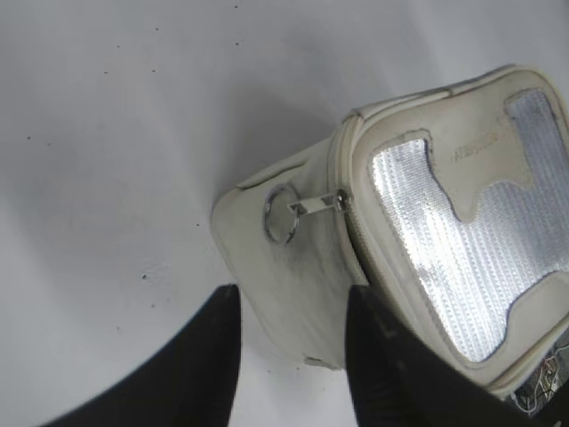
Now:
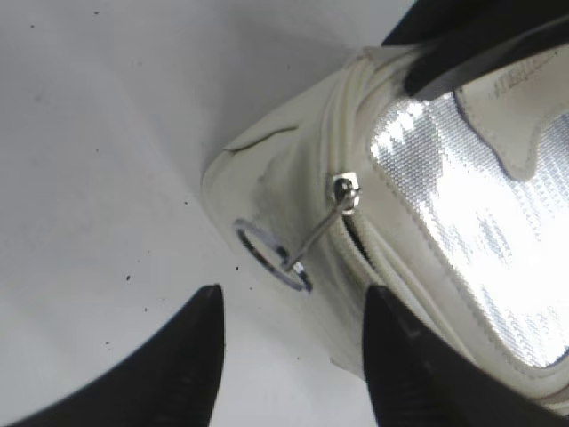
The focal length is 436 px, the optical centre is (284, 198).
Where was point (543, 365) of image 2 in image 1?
[478, 360]
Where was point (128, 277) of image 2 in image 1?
[144, 277]
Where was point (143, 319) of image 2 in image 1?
[149, 314]
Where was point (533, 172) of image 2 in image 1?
[474, 218]
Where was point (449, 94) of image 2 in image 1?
[423, 152]
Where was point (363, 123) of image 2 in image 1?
[363, 159]
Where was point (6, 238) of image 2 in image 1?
[53, 225]
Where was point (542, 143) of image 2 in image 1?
[481, 200]
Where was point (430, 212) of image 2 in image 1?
[402, 229]
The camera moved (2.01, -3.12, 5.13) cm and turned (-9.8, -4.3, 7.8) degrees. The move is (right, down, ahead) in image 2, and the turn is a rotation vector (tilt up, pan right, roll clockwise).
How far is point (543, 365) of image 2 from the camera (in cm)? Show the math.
Same point in image 1: (478, 360)
Lens distortion: small
With the camera's turn undone = (478, 360) rotated by (9.8, 4.3, -7.8) degrees = (525, 255)
Parallax in y = 255 - 365 = -110 px
Pixels from centre = 255 - 198 = 57 px
Depth = (focal length × move down - pixels from centre × move ahead) / parallax = (436 × (-3.12) - 57 × 5.13) / (-110) = (-1360.32 - 292.41) / (-110) = -1652.73 / (-110) = 15.0 cm
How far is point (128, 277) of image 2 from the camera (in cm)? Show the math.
Same point in image 1: (144, 277)
Lens distortion: small
With the camera's turn undone = (144, 277) rotated by (9.8, 4.3, -7.8) degrees = (188, 216)
Parallax in y = 216 - 277 = -61 px
Pixels from centre = 216 - 198 = 18 px
Depth = (focal length × move down - pixels from centre × move ahead) / parallax = (436 × (-3.12) - 18 × 5.13) / (-61) = (-1360.32 - 92.34) / (-61) = -1452.66 / (-61) = 23.8 cm
